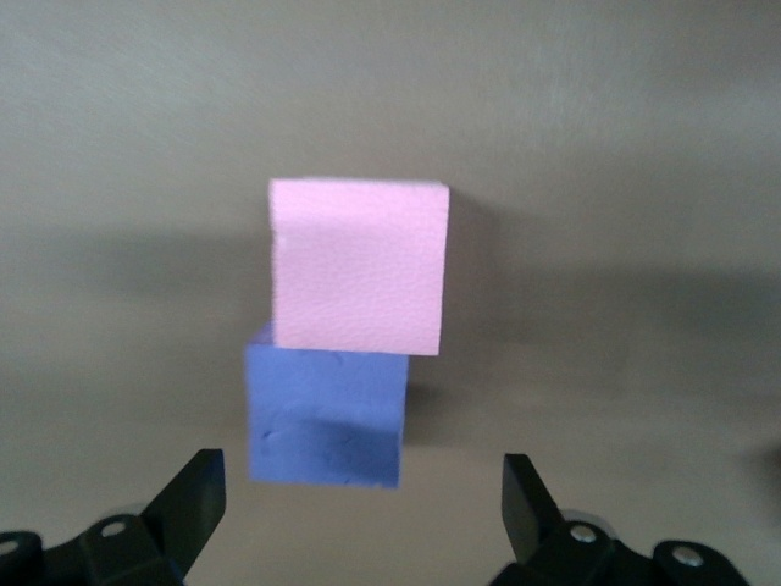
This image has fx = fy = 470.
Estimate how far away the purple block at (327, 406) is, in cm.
18.4
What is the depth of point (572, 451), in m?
0.245
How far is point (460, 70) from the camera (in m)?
0.202
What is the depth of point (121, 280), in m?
0.232
